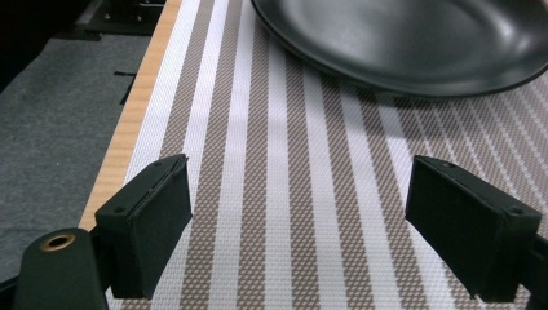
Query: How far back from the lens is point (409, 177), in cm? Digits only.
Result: 14.7
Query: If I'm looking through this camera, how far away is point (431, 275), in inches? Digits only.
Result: 4.8
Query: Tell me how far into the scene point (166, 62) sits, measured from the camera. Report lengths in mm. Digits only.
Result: 184
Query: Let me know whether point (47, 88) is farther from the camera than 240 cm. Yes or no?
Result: No.
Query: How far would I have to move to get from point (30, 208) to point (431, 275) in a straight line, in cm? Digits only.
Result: 99.5
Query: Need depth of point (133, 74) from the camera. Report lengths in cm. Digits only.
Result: 106.5
